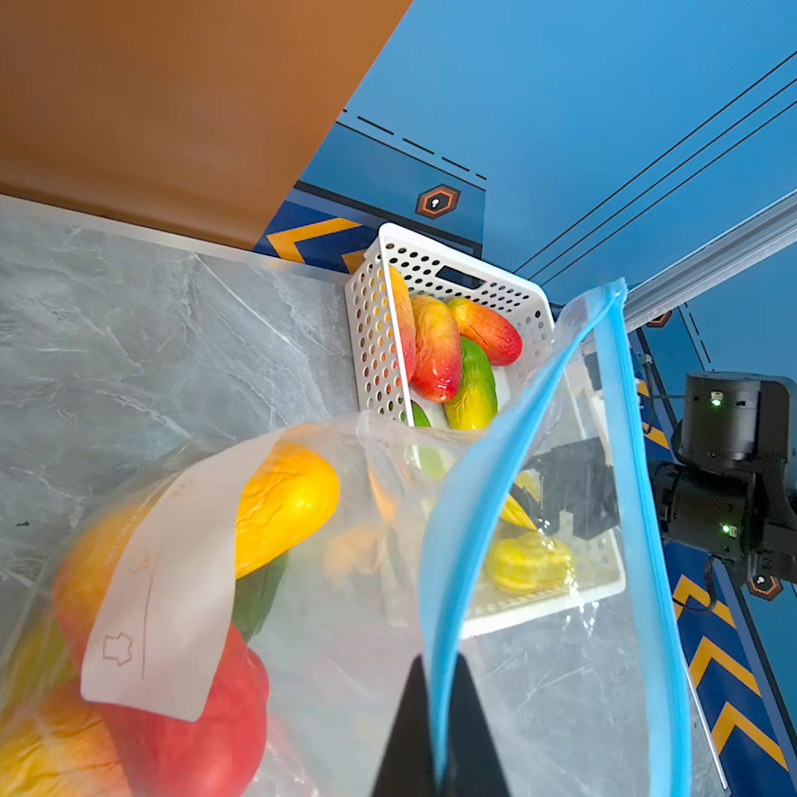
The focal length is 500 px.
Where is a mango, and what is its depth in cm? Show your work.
Location: (485, 326)
Opposite edges: (456, 298), (516, 360)
Apparent size = √((516 - 456)² + (360 - 298)²) = 86 px
Real size ≈ 10.2 cm
Depth = focal length · real size / apparent size = 500 · 10.2 / 86 = 59.3 cm
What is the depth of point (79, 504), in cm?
31.2
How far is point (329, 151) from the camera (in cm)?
41.3
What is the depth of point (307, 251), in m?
0.516
